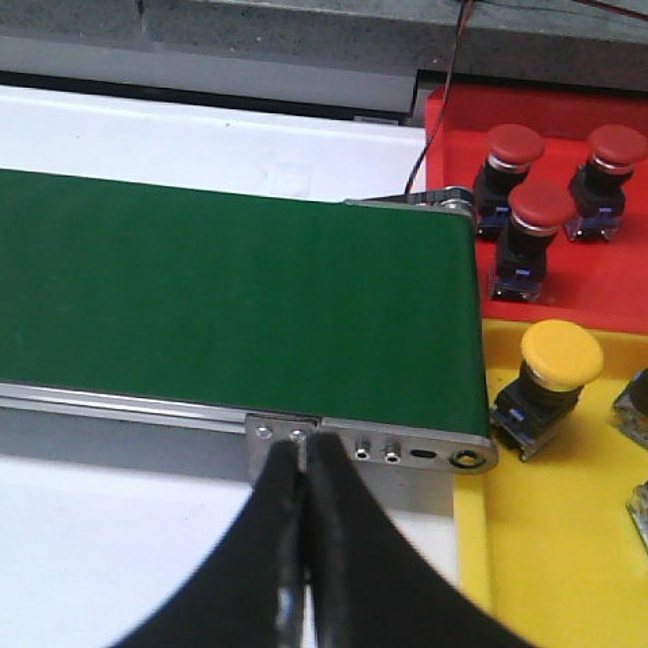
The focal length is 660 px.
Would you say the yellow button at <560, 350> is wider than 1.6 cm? yes
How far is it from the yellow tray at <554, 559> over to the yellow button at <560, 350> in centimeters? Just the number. 10.4
